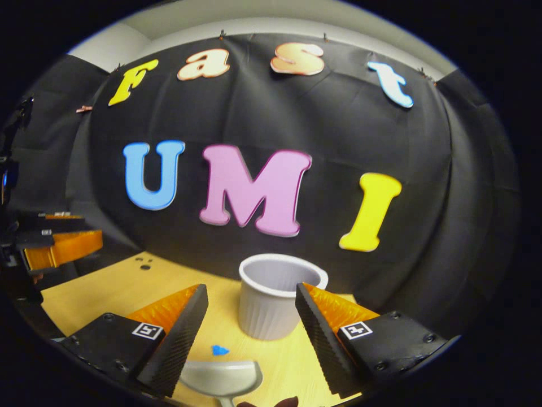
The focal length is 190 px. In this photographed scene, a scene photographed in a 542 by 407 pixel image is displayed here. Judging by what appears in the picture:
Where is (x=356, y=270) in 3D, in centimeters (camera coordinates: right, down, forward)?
(35.9, 30.5, 63.8)

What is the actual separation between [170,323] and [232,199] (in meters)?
0.571

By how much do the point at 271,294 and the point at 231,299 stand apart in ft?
1.162

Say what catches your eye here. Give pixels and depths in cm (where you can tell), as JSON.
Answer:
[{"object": "desktop", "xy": [127, 288], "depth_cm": 45.4}, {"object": "white ribbed garbage bin", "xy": [276, 305], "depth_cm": 34.4}, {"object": "white dustpan", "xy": [222, 377]}, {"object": "blue scrap", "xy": [219, 350]}]

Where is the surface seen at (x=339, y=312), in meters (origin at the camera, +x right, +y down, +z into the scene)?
(0.047, 0.080, 0.093)

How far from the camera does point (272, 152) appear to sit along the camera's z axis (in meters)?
0.581

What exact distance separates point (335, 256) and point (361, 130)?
1.744 feet

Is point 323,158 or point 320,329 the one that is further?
point 323,158

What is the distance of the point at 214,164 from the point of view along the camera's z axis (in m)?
0.603

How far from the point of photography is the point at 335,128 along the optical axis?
1.779ft

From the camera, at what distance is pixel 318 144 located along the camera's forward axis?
56.1cm

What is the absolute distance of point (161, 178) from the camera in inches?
25.20

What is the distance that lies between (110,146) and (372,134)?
1.211 m

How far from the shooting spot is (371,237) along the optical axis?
0.603 meters

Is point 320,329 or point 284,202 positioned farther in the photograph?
point 284,202

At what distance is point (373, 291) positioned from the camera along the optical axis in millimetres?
645

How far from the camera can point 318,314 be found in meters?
0.093
